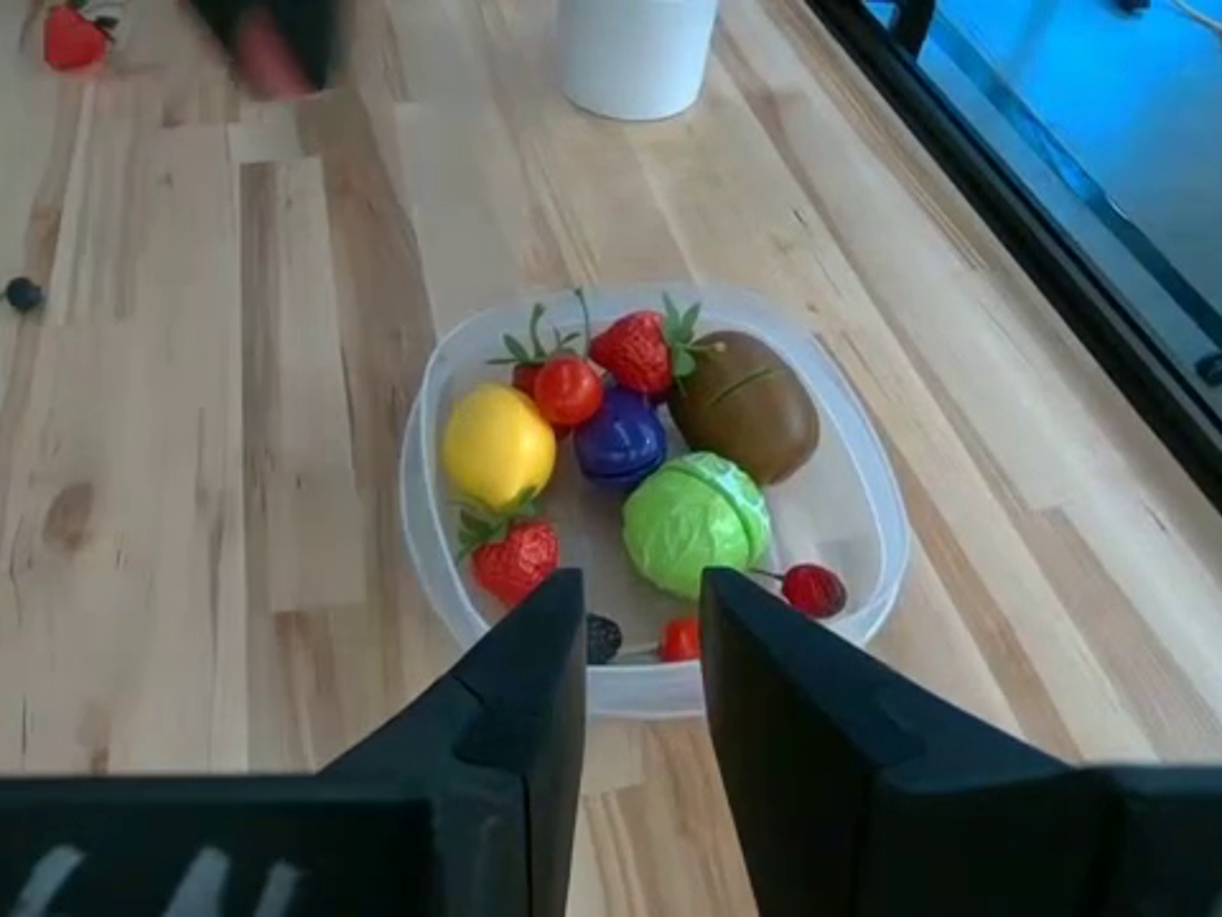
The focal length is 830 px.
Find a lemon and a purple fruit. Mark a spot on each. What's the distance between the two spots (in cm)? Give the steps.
Lemon: at (500, 436), depth ≈ 30.5 cm
Purple fruit: at (619, 441), depth ≈ 31.2 cm
Gap across the image ≈ 4.4 cm
Depth gap = 31.2 - 30.5 = 0.7 cm
Straight-line distance = √(gap across the image² + depth gap²) = √(4.4² + 0.7²) = 4.5 cm
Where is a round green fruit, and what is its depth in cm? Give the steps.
Pixel: (693, 513)
Edge pixels: (631, 559), (758, 488)
Size in the image = √((758 - 631)² + (559 - 488)²) = 145 px
Real size ≈ 5.2 cm
Depth = focal length × real size / size in the image = 830 × 5.2 / 145 = 29.8 cm
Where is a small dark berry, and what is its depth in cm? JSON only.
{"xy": [607, 653], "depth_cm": 29.8}
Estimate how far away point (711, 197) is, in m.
0.472
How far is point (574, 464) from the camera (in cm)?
34.8
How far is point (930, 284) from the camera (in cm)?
44.2
